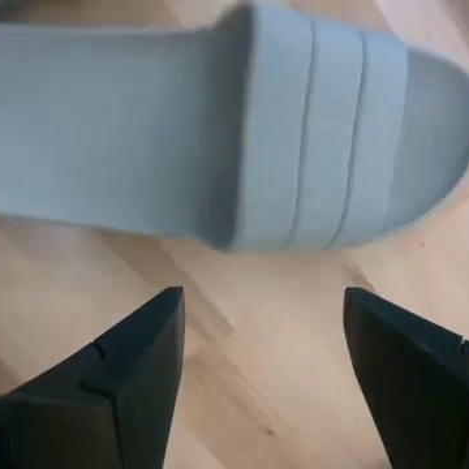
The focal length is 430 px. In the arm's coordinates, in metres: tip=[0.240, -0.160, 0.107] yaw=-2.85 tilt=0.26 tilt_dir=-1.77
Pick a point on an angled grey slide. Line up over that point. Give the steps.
Angled grey slide: pixel (210, 143)
Spot straight below the gripper: (239, 255)
Error right in the picture ≈ -0.011 m
Error up in the picture ≈ 0.047 m
Picture right, in the arm's axes = (cos(yaw), sin(yaw)) = (cos(-2.85), sin(-2.85)) = (-0.958, -0.287)
Picture up, in the arm's axes = (-sin(yaw), cos(yaw)) = (0.287, -0.958)
Move = error right * picture right + error up * picture up = -0.011 * (-0.958, -0.287) + 0.047 * (0.287, -0.958) = (0.024, -0.042) m
Goal = tip + move = (0.240, -0.160) + (0.024, -0.042) = (0.264, -0.202) m
Length of the move = sqrt(0.024^2 + (-0.042)^2) = 0.048 m
Lined up before the move (within 0.02 m)? 0.048 >= 0.02, so no
